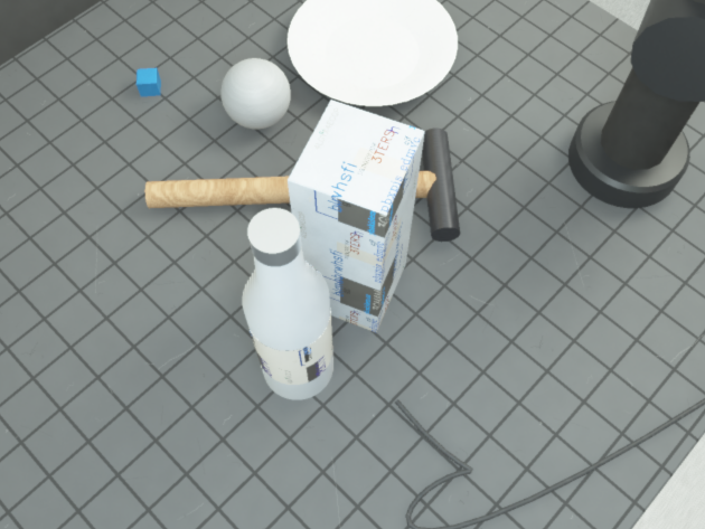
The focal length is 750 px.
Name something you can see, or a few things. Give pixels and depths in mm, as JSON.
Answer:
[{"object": "ball", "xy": [255, 93], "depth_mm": 698}, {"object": "bottle", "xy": [288, 309], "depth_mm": 483}, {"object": "box", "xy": [357, 207], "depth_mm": 482}]

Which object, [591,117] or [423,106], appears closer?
[591,117]

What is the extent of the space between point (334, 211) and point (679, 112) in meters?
0.317

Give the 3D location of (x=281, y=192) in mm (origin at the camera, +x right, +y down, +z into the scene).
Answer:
(-65, -66, 692)

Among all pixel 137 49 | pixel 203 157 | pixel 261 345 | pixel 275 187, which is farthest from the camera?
pixel 137 49

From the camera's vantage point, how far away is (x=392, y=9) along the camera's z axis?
815mm

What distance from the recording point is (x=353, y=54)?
79.3 centimetres

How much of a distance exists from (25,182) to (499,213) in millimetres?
454

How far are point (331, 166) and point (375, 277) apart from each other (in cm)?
10.5

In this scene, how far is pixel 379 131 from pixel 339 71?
30.0cm

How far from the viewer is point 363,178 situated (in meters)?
0.488

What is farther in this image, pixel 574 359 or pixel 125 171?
pixel 125 171

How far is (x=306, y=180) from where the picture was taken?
487 mm

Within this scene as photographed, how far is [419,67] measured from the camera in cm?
78.2

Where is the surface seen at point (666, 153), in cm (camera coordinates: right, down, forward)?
(28.3, -10.0, 67.8)

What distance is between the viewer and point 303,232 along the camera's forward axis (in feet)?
1.778

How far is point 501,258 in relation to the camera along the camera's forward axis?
0.686 metres

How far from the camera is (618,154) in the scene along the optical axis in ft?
2.243
